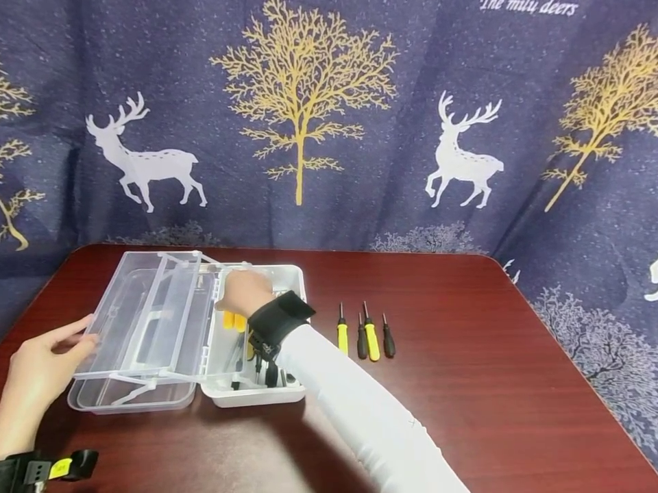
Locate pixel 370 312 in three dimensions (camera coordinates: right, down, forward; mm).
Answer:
(82, 147, 644)

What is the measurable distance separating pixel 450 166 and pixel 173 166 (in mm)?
551

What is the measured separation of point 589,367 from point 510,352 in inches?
5.38

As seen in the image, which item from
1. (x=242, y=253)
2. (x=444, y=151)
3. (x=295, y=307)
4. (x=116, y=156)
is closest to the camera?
(x=295, y=307)

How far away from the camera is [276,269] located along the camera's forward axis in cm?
63.5

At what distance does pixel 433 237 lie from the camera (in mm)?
803

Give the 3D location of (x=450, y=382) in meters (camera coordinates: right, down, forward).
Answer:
(0.206, 0.258, 0.554)

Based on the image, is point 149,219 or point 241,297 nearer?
point 241,297

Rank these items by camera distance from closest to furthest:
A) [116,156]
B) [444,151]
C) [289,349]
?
1. [289,349]
2. [116,156]
3. [444,151]

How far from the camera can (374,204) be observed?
27.49 inches

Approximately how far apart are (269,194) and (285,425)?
46.2 centimetres

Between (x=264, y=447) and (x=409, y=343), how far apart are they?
1.005ft

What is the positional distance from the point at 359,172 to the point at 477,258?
1.426 ft

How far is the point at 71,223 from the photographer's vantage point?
63.4 cm

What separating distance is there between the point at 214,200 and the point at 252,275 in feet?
0.894

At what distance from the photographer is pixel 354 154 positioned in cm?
62.2

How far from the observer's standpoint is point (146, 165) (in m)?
0.573

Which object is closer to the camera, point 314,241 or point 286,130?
point 286,130

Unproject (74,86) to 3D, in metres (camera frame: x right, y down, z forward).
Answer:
(-0.400, -0.280, 0.493)

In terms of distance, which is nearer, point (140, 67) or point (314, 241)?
point (140, 67)

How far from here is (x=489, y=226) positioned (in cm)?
78.2

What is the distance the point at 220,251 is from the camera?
2.401 ft

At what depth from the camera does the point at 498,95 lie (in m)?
0.582
